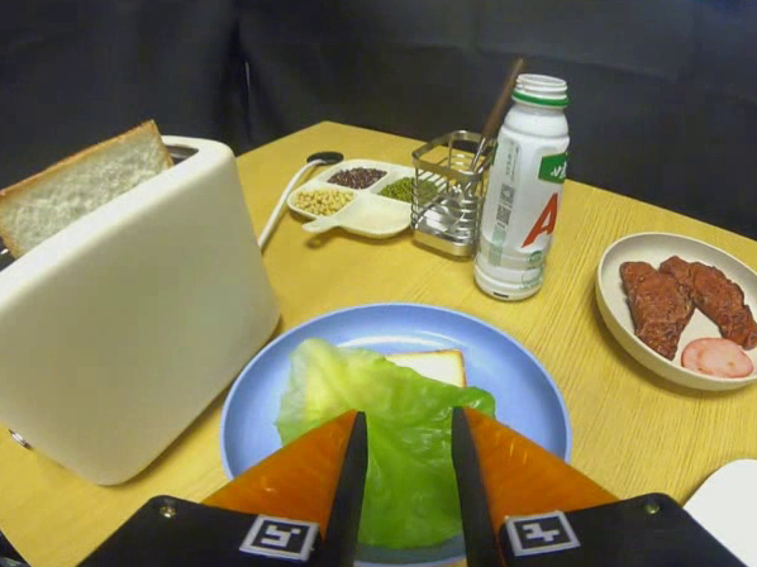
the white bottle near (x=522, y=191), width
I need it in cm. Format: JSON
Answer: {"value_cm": 5.7}
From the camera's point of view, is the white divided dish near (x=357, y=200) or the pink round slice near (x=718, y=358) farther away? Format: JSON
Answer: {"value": "white divided dish"}
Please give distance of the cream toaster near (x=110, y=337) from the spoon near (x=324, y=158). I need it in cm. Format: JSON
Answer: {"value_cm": 50.1}
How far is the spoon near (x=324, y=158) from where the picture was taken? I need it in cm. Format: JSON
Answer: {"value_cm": 62.1}
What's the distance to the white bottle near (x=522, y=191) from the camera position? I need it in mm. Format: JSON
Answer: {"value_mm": 295}
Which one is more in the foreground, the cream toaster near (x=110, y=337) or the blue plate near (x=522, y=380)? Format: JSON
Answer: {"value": "cream toaster"}
